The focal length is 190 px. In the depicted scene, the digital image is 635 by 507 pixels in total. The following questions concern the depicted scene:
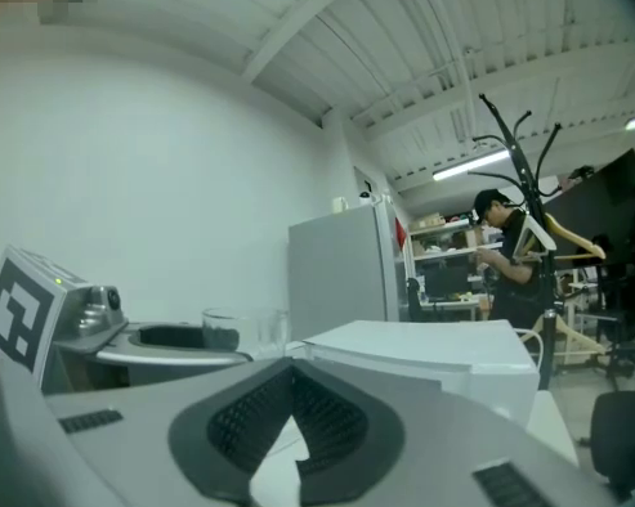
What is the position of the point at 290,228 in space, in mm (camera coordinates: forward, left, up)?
(1086, 152, 143)

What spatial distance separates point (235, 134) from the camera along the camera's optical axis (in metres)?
1.04

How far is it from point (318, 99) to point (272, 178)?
4.007ft

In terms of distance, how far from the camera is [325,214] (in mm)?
1577

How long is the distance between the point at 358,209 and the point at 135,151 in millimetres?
1075

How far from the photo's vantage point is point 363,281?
33.56 inches

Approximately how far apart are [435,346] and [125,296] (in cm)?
97.1

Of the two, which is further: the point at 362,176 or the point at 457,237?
the point at 457,237

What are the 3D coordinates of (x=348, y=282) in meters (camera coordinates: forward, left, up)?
(0.890, -0.143, -0.133)

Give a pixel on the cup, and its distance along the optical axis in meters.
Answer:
(228,327), 0.111 meters

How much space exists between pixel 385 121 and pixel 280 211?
6.006 feet

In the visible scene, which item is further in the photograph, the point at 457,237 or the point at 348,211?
the point at 457,237

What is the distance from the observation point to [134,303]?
1.780 feet

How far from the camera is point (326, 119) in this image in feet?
6.04

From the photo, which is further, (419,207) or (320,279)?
(419,207)

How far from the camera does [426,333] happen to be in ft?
1.35

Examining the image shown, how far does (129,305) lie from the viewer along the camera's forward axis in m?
0.53

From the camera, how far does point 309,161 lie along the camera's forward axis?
1.56 metres
